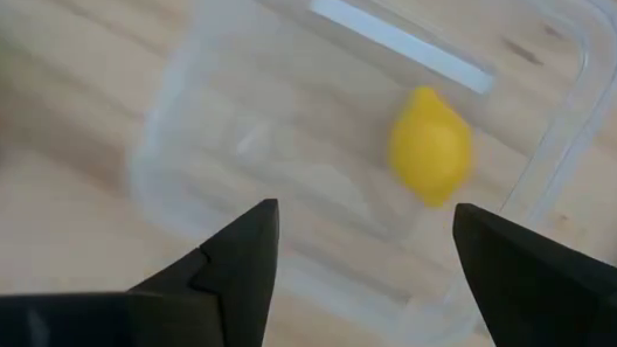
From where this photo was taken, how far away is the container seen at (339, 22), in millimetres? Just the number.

220

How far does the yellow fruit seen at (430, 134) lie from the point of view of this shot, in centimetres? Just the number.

19.7

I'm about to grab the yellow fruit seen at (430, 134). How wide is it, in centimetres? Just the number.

4.9

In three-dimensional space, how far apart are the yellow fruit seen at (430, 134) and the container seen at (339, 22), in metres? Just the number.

0.085

